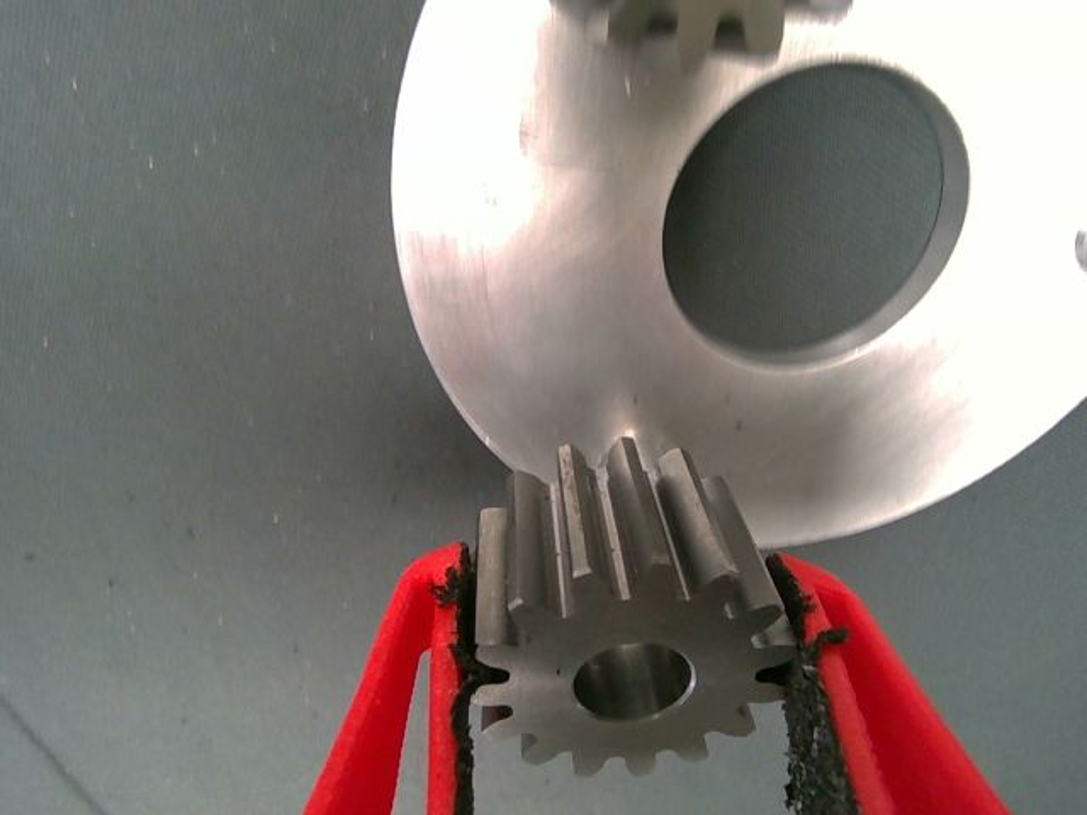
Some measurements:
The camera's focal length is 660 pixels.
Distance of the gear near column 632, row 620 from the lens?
About 7.7 cm.
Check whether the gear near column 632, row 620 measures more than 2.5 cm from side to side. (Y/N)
Y.
